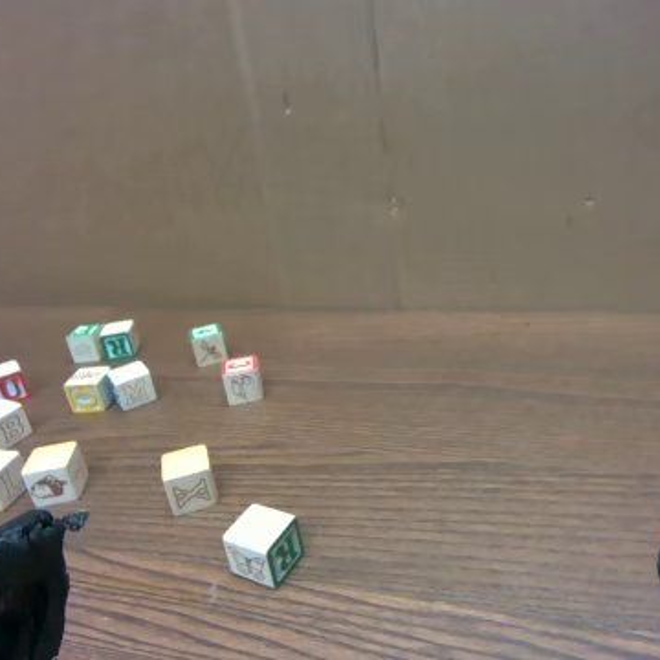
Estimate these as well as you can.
<question>A robot computes the horizontal offset from the pale wooden cube @ (263, 538) to the plain cube @ (55, 475) in image pixels, with x increasing rightward. Is that offset negative or positive?
[1] positive
[2] negative</question>
<answer>2</answer>
<question>If this photo were printed on clear film and viewed from the back, would the plain cube @ (55, 475) be on the right or left of the pale wooden cube @ (263, 538)?
[1] right
[2] left</question>
<answer>1</answer>
